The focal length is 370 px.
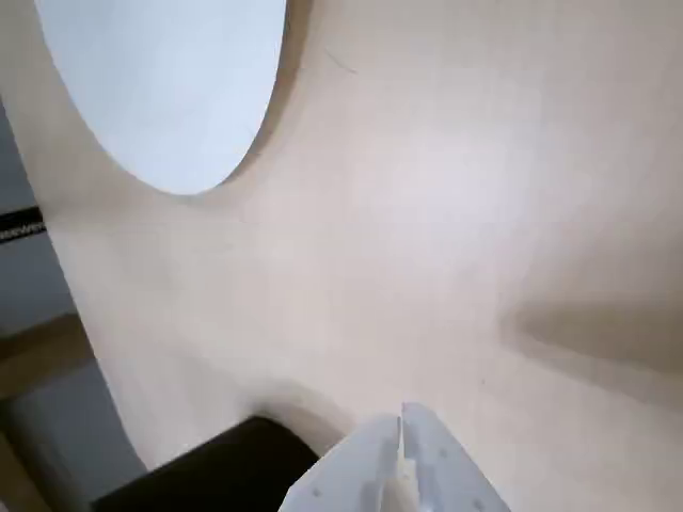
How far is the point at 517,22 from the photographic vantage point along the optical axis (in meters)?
0.087

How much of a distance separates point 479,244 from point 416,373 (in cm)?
5.8

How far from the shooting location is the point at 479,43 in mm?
93

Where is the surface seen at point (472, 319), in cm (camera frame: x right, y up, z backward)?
(5.3, -1.3, -12.1)

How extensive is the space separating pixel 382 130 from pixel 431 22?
29 millimetres

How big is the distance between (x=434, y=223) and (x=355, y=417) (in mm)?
101

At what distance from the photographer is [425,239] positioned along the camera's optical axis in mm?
120

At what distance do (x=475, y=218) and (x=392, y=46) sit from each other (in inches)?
2.13

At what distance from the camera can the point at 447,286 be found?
12.2 cm

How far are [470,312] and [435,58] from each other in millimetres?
75

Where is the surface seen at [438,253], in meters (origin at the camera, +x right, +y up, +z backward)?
(0.041, 0.009, -0.119)

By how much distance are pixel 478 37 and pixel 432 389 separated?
0.375ft

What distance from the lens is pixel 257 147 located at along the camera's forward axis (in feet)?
0.471

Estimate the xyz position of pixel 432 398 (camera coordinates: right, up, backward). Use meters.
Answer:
(0.047, -0.046, -0.144)

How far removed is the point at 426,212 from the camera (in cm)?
11.7

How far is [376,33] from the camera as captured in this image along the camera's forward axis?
0.106 m

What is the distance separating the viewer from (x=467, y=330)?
0.123 m

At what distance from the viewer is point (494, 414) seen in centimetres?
13.0
